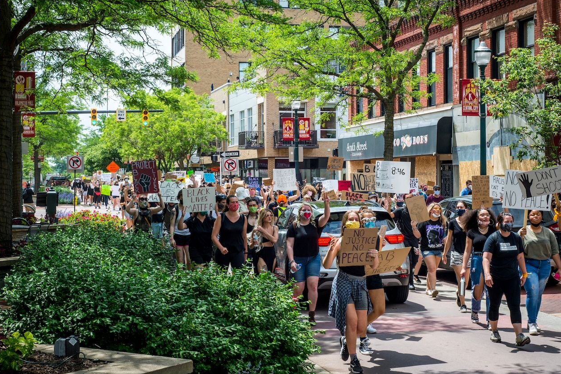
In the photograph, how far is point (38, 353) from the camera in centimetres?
563

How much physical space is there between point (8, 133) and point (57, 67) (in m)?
5.95

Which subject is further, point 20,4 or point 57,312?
point 20,4

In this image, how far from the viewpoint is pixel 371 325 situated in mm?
11061

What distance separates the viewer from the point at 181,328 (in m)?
6.41

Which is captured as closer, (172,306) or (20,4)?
(172,306)

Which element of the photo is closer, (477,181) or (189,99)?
(477,181)

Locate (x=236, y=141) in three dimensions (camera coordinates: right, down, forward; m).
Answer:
(-4.11, -4.26, 65.41)

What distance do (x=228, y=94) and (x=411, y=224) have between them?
51.2 metres

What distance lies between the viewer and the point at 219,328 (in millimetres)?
6651

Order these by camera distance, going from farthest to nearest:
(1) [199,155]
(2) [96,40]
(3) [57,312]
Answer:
(1) [199,155] → (2) [96,40] → (3) [57,312]

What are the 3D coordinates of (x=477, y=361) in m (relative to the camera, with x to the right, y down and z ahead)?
(2.48, 2.19, 8.81)

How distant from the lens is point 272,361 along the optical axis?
22.6 feet

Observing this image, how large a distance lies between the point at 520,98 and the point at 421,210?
269 inches

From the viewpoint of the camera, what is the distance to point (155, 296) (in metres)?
6.71

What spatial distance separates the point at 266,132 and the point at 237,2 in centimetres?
4328

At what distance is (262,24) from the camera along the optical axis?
19.5m

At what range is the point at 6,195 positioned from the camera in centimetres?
1266

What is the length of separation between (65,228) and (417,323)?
8.29 metres

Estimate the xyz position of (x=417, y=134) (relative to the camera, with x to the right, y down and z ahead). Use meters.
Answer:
(6.28, -2.38, 31.78)

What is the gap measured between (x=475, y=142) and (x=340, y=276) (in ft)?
68.8

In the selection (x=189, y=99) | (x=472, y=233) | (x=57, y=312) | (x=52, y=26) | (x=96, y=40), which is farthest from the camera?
(x=189, y=99)

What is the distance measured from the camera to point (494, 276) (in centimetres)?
1002
